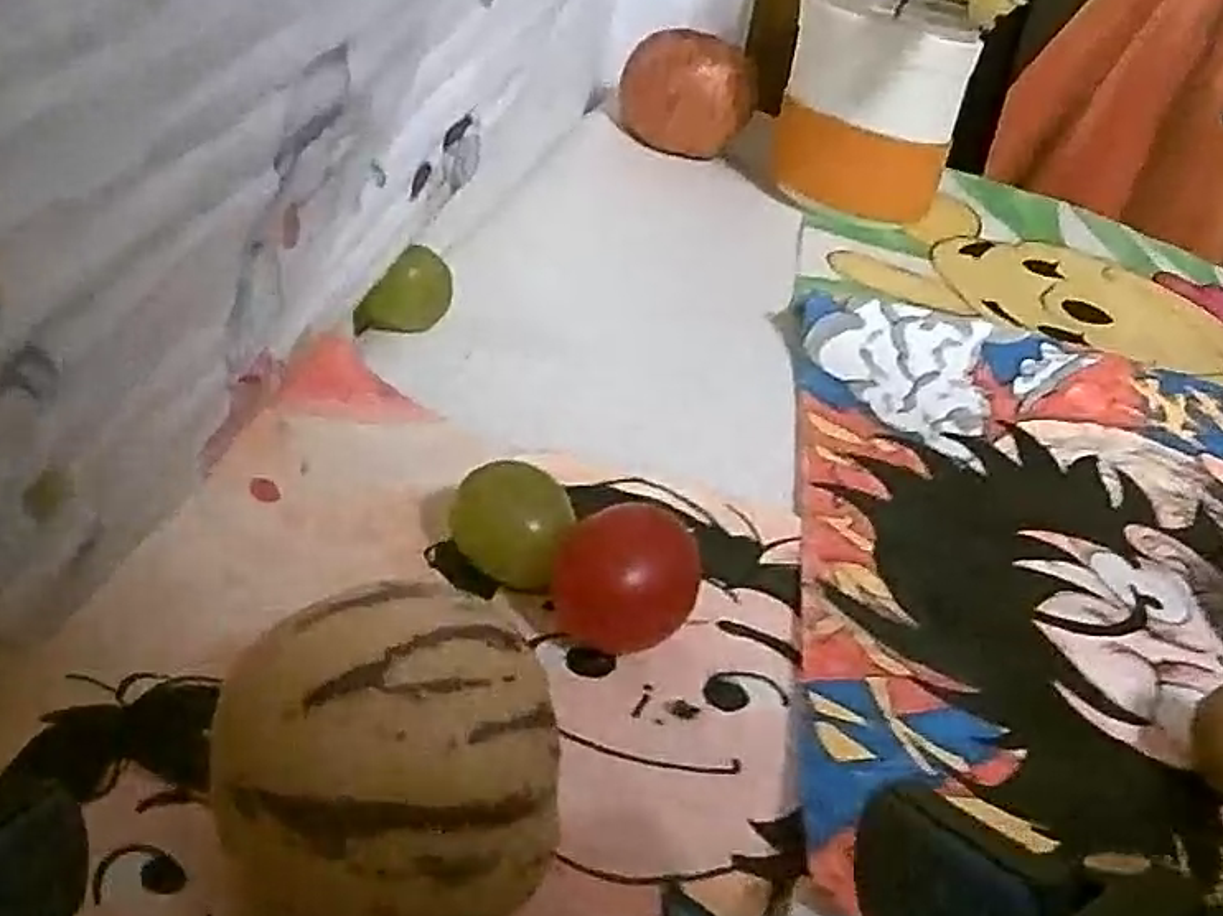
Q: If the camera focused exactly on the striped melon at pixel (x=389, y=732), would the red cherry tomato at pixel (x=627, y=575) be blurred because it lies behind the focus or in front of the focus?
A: Behind the focus
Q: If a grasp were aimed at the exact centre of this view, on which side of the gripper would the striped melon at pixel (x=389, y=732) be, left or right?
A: Left
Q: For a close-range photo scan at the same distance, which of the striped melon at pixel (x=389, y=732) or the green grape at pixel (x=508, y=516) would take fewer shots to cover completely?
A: The green grape
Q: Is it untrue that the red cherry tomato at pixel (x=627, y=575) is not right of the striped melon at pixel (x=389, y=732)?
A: Yes
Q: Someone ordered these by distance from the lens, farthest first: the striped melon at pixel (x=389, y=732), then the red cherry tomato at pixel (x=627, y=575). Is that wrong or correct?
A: Wrong
